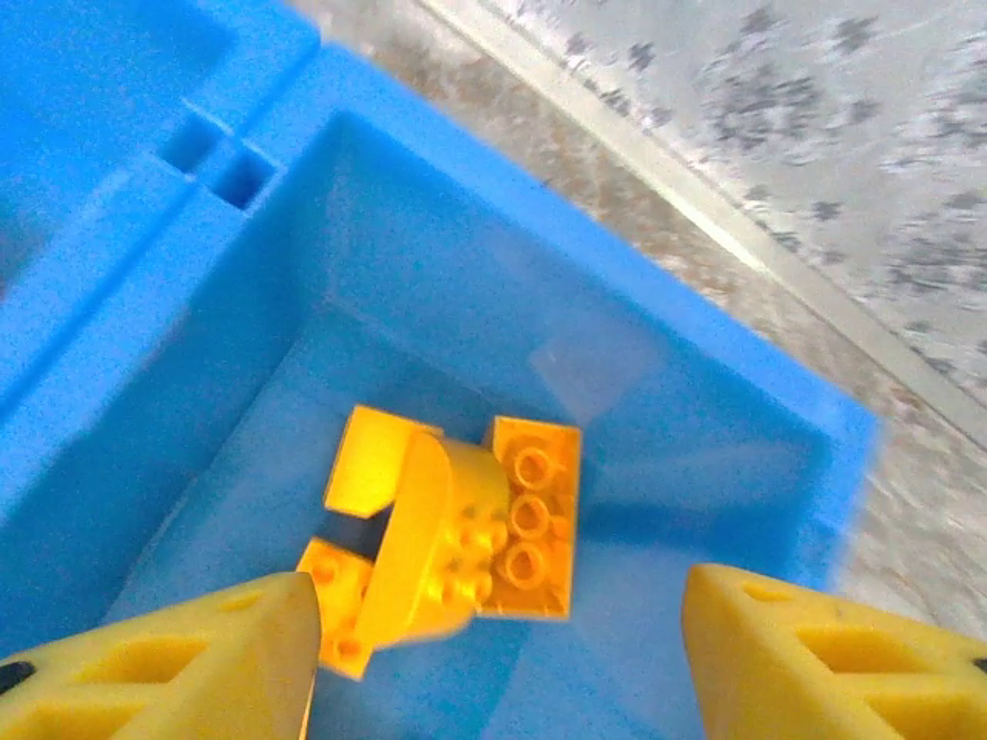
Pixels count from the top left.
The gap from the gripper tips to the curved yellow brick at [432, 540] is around 78mm.
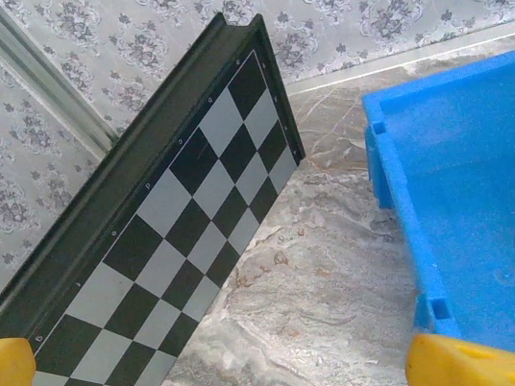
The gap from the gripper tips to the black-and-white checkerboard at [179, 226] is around 211mm.
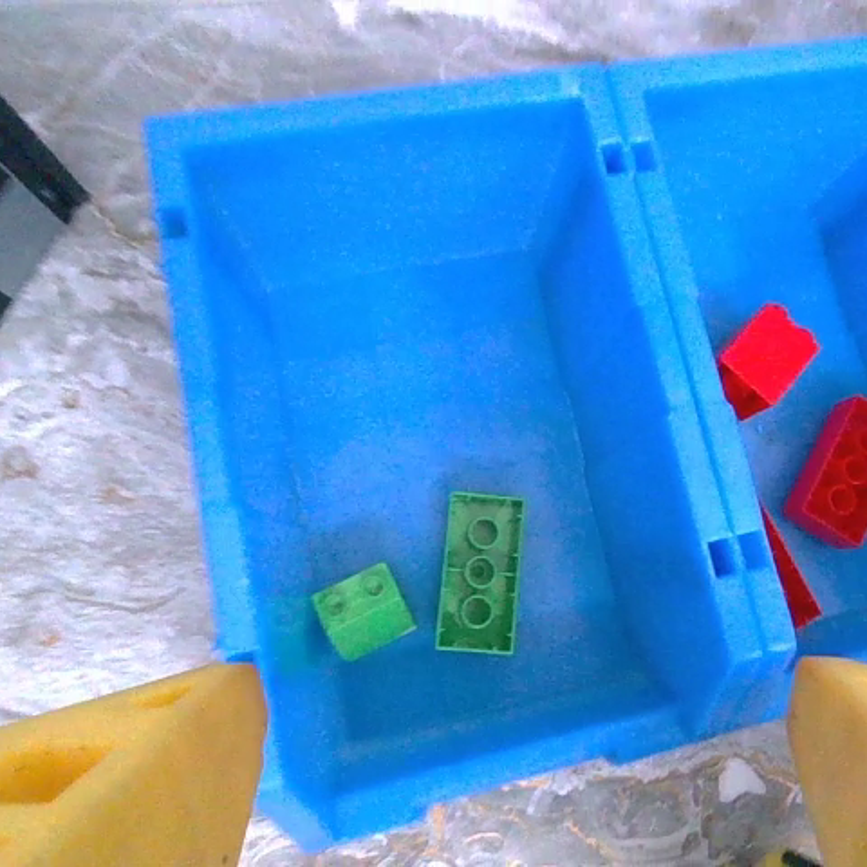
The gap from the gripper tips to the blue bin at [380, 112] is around 200mm.
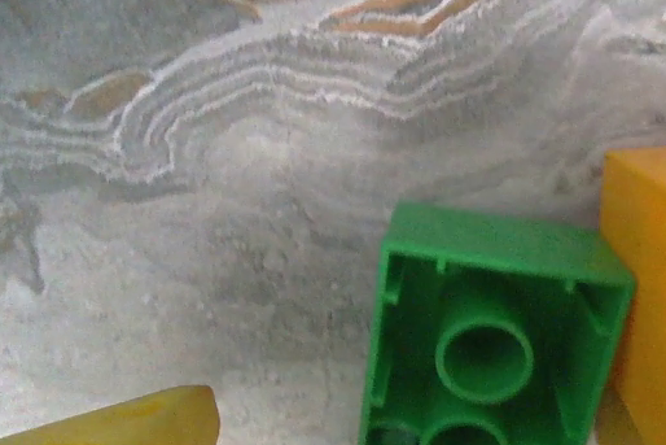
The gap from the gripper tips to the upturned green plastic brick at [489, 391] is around 28mm.
